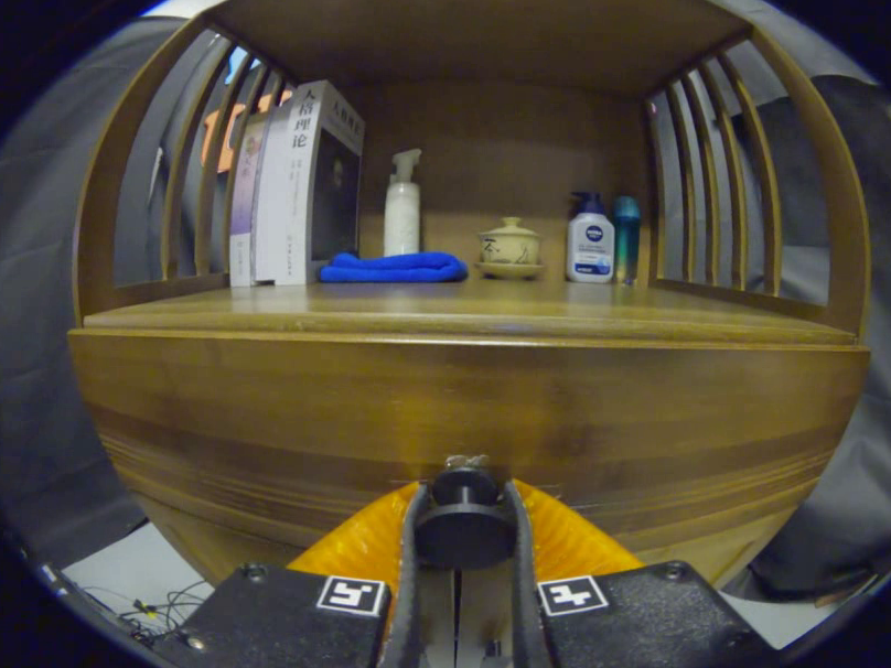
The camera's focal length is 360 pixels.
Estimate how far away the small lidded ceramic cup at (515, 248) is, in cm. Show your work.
Real size ≈ 6.9 cm
Opposite edges: (480, 248), (539, 248)
Size in the image = 539 − 480 = 59 px
Depth = focal length × real size / size in the image = 360 × 6.9 / 59 = 42.1 cm
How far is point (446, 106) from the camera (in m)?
0.403
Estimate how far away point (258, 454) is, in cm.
14.3
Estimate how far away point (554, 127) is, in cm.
41.1
